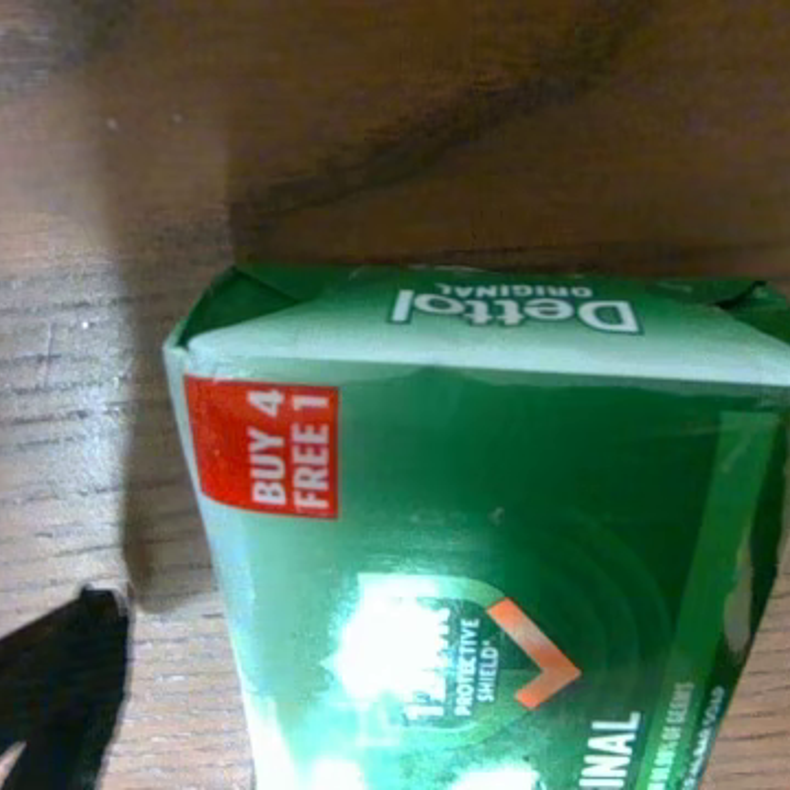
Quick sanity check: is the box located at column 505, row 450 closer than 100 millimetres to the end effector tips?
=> yes
